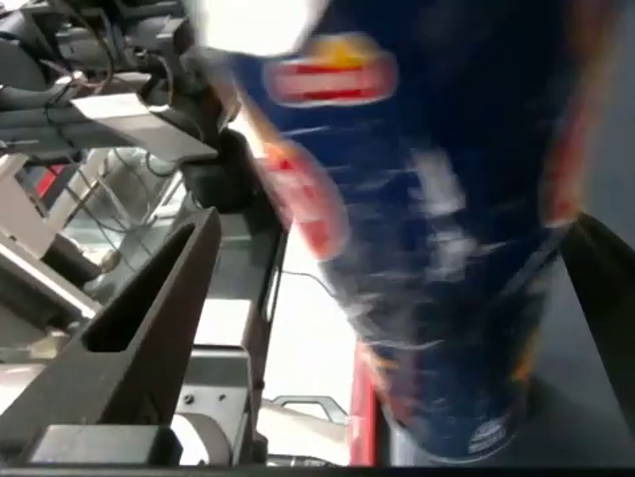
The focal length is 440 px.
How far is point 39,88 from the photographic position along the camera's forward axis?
0.439 metres

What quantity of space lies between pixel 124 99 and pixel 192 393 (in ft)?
0.946

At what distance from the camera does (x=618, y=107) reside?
0.333 m

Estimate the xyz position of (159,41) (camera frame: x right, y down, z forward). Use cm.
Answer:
(-12.7, -15.9, 36.2)

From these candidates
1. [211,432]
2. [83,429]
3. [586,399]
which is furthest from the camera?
[211,432]

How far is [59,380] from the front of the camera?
0.249ft

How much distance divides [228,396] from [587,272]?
38.4 cm

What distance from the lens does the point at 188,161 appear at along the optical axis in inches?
19.08

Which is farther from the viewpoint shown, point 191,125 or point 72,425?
point 191,125

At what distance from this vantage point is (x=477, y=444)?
0.173 meters

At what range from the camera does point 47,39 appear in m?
0.405

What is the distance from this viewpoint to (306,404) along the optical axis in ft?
3.385

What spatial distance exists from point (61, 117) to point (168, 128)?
0.393ft

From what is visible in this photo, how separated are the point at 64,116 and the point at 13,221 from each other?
0.726 m

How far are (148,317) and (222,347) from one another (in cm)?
36.1

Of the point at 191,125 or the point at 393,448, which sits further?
the point at 191,125

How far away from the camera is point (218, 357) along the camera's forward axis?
0.433 m

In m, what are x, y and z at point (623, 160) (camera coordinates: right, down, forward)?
(0.220, -0.056, 0.295)

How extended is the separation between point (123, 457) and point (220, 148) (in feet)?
1.414

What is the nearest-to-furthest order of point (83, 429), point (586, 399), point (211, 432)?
point (83, 429), point (586, 399), point (211, 432)

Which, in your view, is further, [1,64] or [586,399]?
[1,64]

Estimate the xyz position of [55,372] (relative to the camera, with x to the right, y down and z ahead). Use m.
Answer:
(-0.044, 0.023, 0.077)

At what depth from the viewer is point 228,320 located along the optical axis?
44.7 centimetres
